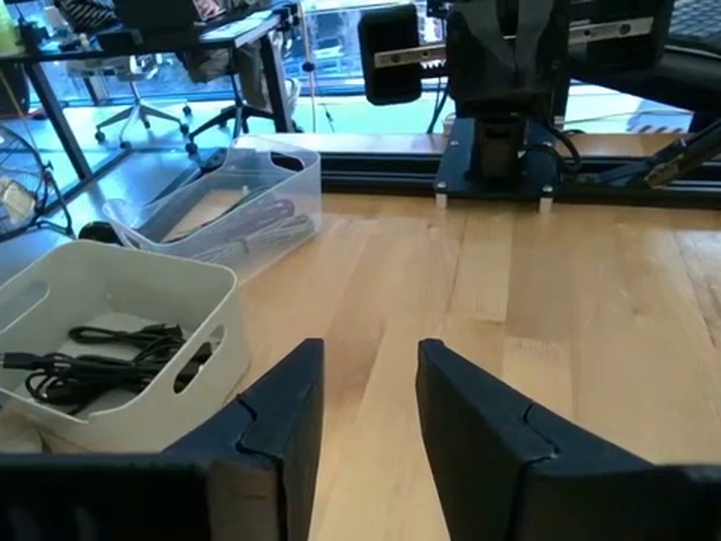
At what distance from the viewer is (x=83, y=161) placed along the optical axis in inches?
106.38

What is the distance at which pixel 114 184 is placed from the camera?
8.759ft

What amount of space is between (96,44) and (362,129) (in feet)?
4.216

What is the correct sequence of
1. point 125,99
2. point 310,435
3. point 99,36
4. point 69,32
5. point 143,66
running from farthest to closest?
point 125,99
point 143,66
point 69,32
point 99,36
point 310,435

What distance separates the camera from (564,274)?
44.2 centimetres

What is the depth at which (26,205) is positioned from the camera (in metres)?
2.199

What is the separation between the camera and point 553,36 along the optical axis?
0.310 m

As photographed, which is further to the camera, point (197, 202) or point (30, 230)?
point (30, 230)

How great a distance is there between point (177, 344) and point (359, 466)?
183 millimetres

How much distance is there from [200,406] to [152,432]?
4.1 centimetres

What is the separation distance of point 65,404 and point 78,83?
400.2 centimetres

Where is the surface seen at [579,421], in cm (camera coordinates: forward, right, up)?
(32.6, 14.2, -9.9)

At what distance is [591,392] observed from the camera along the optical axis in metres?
0.343

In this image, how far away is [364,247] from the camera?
1.656ft

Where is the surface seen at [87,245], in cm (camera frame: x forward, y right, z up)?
(40.9, -24.0, 2.2)

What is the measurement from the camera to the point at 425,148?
0.640 meters

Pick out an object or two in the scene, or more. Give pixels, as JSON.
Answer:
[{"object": "gray bin", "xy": [199, 361]}]

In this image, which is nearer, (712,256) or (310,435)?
(310,435)
